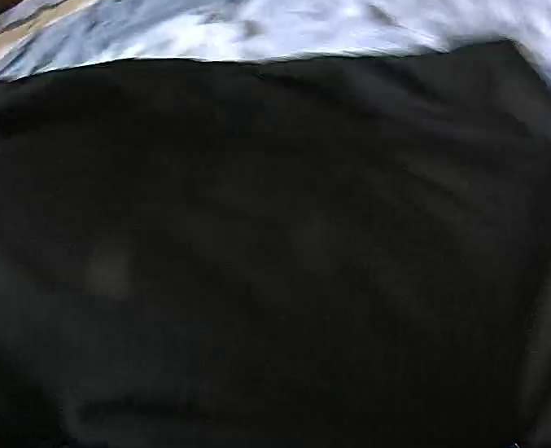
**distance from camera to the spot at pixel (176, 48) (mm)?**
501 mm.

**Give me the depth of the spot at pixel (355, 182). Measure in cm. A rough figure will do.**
14 cm.

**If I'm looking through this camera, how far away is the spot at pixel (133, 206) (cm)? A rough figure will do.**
13 cm.

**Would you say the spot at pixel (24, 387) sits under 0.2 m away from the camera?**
Yes.

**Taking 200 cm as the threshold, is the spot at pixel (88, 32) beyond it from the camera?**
No.

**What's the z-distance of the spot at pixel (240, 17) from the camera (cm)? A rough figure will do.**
50 cm.

